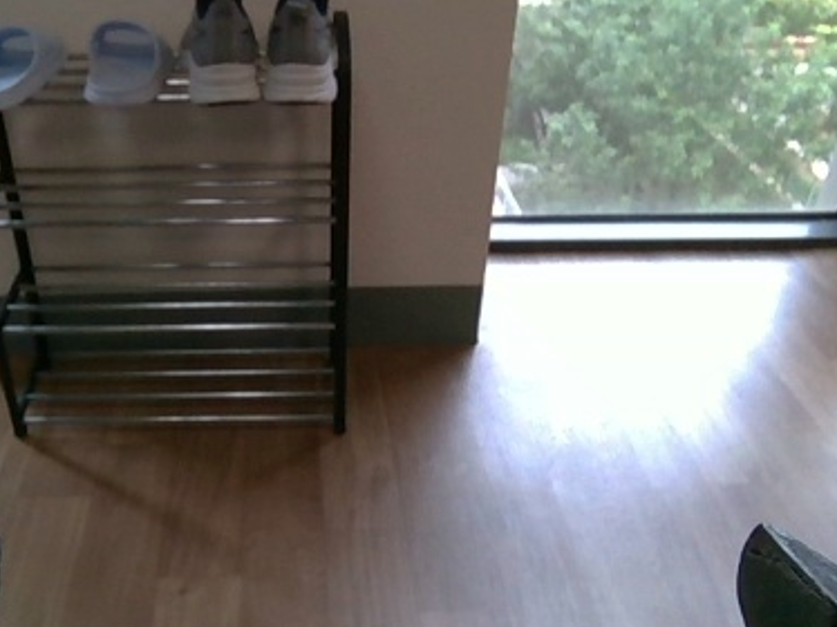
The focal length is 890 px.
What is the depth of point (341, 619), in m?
1.006
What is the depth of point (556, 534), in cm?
111.4
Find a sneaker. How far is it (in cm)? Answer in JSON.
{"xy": [301, 34], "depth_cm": 106.4}
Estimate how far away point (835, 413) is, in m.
1.316
